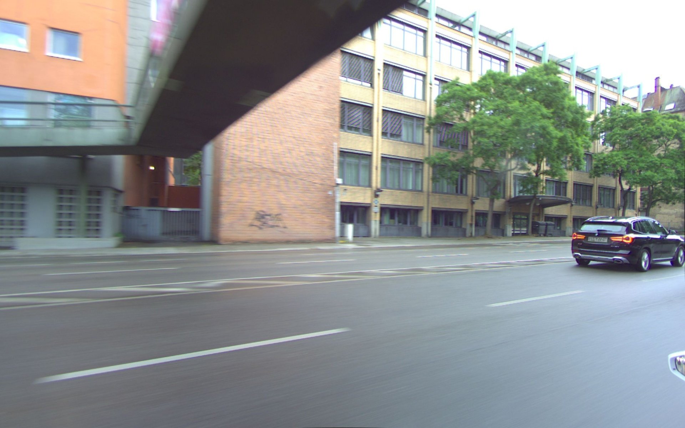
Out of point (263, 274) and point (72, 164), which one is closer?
point (263, 274)

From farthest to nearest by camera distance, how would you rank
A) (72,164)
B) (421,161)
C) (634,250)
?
(421,161)
(72,164)
(634,250)

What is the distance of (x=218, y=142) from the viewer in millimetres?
20118

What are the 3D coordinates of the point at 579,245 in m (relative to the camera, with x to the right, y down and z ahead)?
(7.24, 0.87, 10.84)

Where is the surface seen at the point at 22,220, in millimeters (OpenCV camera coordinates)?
(-15444, 191, 16824)

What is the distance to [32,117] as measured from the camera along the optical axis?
53.4 feet

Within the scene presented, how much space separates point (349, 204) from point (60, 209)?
19.3 metres

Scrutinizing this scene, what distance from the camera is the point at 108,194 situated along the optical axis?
18.1 m

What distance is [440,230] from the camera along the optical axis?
114 ft

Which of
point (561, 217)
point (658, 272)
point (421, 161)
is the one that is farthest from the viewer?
point (561, 217)

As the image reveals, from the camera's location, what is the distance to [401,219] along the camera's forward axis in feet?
109

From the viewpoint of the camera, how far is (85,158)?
17.1m

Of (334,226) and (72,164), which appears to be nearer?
(72,164)

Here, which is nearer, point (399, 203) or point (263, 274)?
point (263, 274)

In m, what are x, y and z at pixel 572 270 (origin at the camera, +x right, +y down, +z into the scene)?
(6.56, 1.50, 10.13)

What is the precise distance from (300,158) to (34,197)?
528 inches

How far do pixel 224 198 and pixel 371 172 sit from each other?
46.0 ft

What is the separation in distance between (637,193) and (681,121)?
11.7 metres

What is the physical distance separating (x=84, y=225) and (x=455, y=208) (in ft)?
102

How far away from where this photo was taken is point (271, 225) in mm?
21092

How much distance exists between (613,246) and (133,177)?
26.8 m

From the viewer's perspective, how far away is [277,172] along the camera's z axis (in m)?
21.3

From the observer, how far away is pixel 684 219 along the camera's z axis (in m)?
52.4
